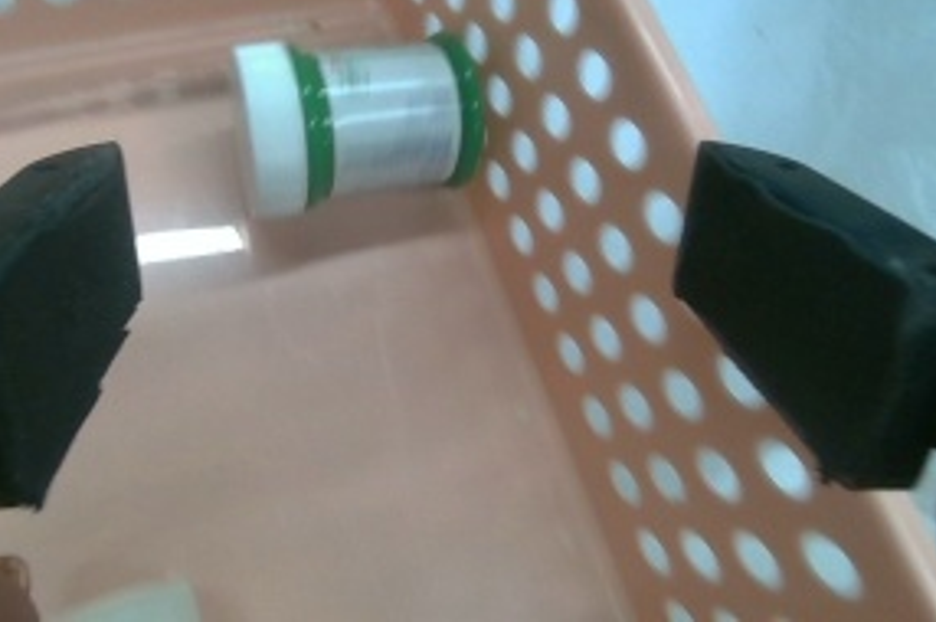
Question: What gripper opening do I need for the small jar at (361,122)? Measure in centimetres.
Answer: 3.3cm

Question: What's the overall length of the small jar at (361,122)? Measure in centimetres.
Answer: 5.6cm

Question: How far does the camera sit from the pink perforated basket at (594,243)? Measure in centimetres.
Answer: 14.7cm

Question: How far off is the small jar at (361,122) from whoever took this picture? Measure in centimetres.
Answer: 16.1cm

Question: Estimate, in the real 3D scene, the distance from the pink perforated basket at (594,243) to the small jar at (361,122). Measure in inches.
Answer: 2.2in

